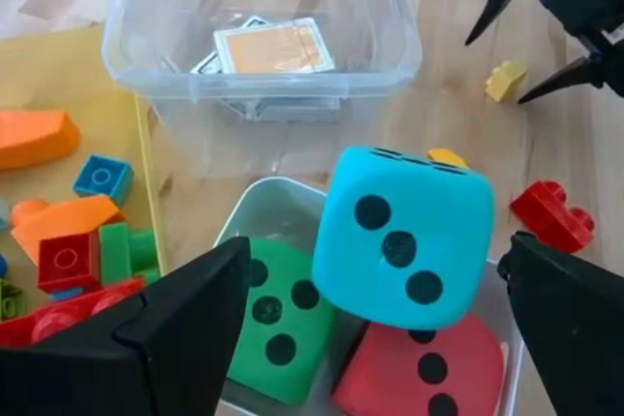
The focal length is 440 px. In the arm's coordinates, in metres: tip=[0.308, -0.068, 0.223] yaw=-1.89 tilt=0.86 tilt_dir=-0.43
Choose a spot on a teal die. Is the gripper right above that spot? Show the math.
Teal die: pixel (400, 239)
Where the gripper would land: (320, 343)
Gap right in the picture ≈ 0.032 m
Gap up in the picture ≈ 0.038 m
Picture right, in the arm's axes = (cos(yaw), sin(yaw)) = (cos(-1.89), sin(-1.89)) = (-0.314, -0.949)
Picture up, in the arm's axes = (-sin(yaw), cos(yaw)) = (0.949, -0.314)
Move = gap right * picture right + gap up * picture up = 0.032 * (-0.314, -0.949) + 0.038 * (0.949, -0.314) = (0.026, -0.042) m
Goal = tip + move = (0.308, -0.068) + (0.026, -0.042) = (0.334, -0.110) m
Length of the move = sqrt(0.026^2 + (-0.042)^2) = 0.049 m
Lined up (within 0.02 m)? 0.049 >= 0.02, so no
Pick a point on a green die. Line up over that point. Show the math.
Green die: pixel (276, 323)
Where the gripper would land: (320, 343)
Gap right in the picture ≈ -0.026 m
Gap up in the picture ≈ 0.011 m
Picture right, in the arm's axes = (cos(yaw), sin(yaw)) = (cos(-1.89), sin(-1.89)) = (-0.314, -0.949)
Picture up, in the arm's axes = (-sin(yaw), cos(yaw)) = (0.949, -0.314)
Move = gap right * picture right + gap up * picture up = -0.026 * (-0.314, -0.949) + 0.011 * (0.949, -0.314) = (0.019, 0.021) m
Goal = tip + move = (0.308, -0.068) + (0.019, 0.021) = (0.327, -0.047) m
Length of the move = sqrt(0.019^2 + 0.021^2) = 0.028 m
Already lined up (within 0.02 m)? 0.028 >= 0.02, so no
